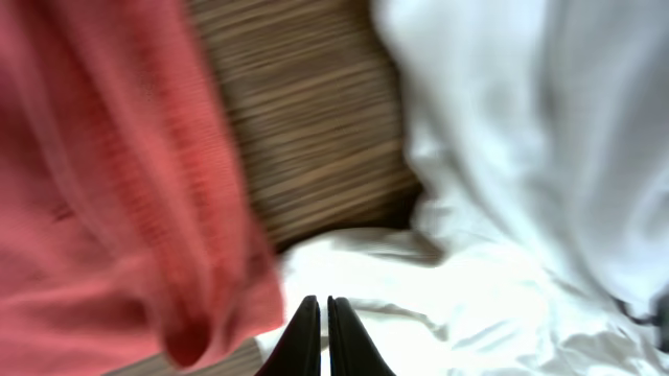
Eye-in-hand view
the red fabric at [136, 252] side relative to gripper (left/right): left
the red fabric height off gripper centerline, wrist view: up 0.013 meters
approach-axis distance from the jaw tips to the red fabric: 0.010 meters
